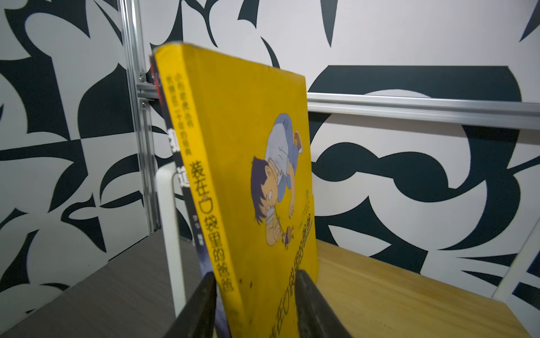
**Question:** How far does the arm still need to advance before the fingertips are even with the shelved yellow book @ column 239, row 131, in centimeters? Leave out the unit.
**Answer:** 2.1

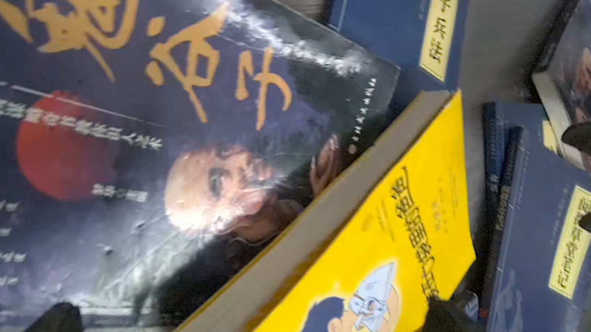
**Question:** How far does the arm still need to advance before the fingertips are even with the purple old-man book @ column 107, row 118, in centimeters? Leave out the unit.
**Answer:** 6.8

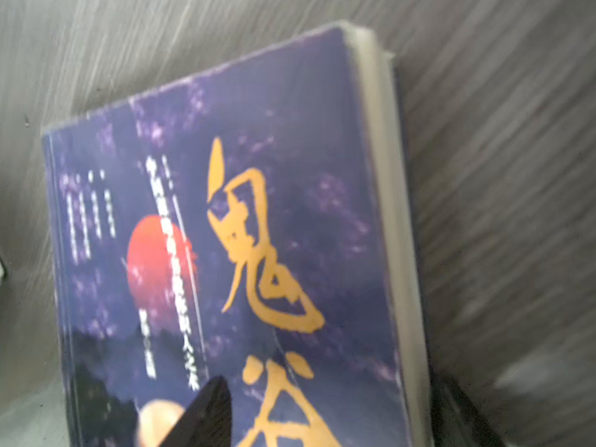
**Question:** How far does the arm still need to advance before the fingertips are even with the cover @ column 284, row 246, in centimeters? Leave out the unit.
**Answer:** 0.7

